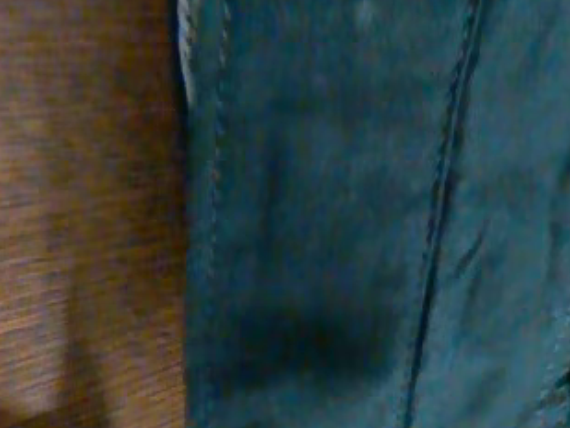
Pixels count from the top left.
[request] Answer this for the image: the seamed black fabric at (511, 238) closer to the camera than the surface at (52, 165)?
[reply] No
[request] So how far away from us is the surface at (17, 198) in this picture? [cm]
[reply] 9.6 cm
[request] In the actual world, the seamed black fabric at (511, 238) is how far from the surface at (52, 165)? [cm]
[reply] 9.9 cm
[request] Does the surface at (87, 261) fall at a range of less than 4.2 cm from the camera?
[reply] No
